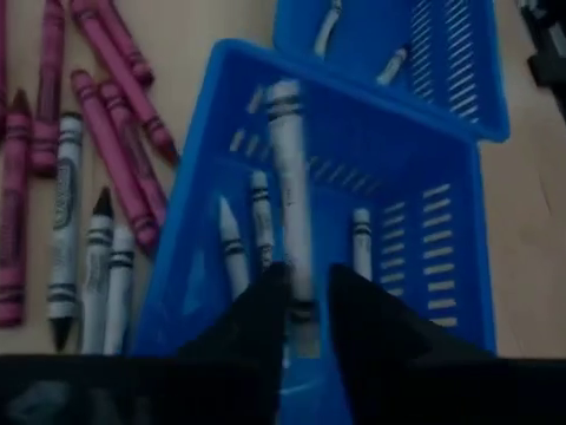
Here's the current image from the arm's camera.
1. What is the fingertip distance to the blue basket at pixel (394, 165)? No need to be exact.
About 9 cm.
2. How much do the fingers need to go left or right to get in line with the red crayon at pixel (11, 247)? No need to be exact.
My estimate is 10 cm to the left.
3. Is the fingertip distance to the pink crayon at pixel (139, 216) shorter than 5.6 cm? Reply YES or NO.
NO
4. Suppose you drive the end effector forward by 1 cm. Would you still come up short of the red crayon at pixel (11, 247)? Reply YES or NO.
YES
